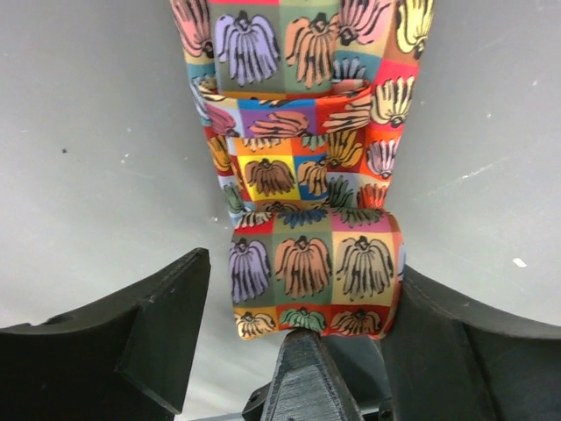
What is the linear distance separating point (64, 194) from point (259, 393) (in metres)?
0.165

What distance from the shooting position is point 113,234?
0.174 meters

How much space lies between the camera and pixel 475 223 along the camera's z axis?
0.470 feet

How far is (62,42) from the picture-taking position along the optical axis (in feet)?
0.349

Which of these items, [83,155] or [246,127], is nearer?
[246,127]

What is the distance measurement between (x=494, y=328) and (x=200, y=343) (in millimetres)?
240

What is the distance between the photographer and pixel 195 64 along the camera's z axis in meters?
0.100

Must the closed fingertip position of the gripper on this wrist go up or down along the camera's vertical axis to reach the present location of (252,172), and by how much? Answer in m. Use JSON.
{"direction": "up", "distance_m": 0.032}

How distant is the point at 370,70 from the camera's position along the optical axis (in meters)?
0.093

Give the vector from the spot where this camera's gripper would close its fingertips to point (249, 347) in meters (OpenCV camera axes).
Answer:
(-0.028, 0.084, 0.110)

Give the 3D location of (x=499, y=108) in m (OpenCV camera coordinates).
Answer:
(0.068, -0.033, 0.107)

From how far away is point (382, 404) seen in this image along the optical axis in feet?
0.601

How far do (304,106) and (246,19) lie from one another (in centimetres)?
2.6

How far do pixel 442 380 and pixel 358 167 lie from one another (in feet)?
0.222

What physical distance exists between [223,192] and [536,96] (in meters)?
0.113

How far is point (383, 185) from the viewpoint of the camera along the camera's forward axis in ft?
0.390

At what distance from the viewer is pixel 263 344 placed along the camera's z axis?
0.823 ft

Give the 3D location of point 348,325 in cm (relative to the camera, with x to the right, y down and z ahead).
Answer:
(2.2, 3.9, 11.7)

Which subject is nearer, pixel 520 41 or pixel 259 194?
pixel 520 41

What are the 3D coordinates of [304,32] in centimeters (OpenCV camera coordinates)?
(0.5, -4.5, 8.7)

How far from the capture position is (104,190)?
6.00 inches

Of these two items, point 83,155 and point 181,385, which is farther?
point 83,155

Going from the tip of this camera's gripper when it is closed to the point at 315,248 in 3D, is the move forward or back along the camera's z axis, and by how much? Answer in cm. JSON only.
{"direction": "back", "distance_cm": 4.2}

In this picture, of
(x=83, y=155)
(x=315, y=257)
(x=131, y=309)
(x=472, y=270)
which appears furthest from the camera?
(x=472, y=270)

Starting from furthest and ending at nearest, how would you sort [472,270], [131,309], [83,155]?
[472,270]
[83,155]
[131,309]

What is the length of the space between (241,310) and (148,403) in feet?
0.135

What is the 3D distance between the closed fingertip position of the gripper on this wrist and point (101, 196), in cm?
8.9
